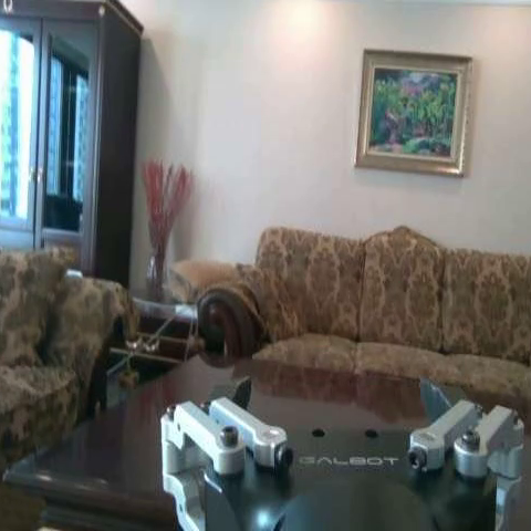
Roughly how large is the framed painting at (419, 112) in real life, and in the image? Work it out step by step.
Physical span ≈ 78.6 cm
Edges: (361, 108), (468, 116)
Apparent span = √((468 - 361)² + (116 - 108)²) = 107 px
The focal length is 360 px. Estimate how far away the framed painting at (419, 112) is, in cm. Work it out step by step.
Distance = focal length × physical span / apparent span = 360 × 78.6 / 107 = 264.4 cm
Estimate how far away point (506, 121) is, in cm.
262.5
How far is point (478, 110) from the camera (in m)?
2.651
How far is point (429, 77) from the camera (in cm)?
266.7
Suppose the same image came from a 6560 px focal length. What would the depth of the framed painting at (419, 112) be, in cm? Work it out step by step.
Distance = focal length × physical span / apparent span = 6560 × 78.6 / 107 = 4818.8 cm
